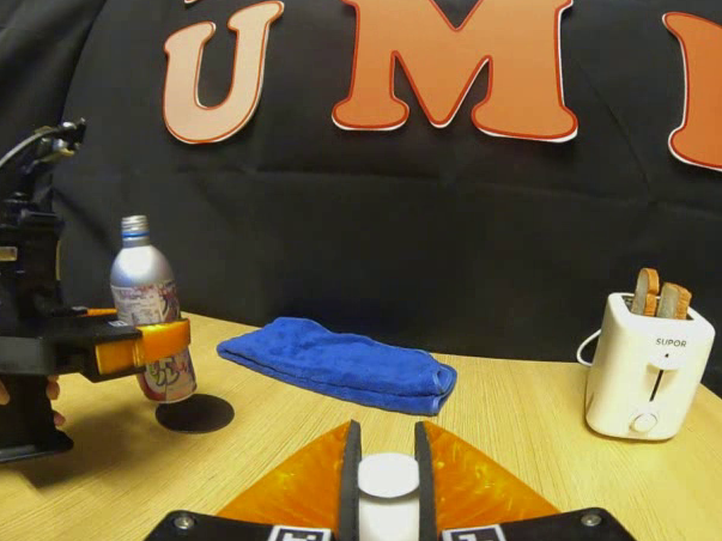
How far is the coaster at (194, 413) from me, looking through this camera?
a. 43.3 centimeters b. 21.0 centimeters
a.
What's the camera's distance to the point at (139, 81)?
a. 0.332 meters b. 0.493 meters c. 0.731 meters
c.
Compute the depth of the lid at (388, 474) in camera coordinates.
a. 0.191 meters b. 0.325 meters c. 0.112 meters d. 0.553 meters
c.
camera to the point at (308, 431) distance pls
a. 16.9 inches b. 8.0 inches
a.
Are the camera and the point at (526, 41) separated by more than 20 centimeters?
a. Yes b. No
a.
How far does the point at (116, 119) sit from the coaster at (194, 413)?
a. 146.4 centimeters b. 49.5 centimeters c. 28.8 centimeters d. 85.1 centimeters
d.
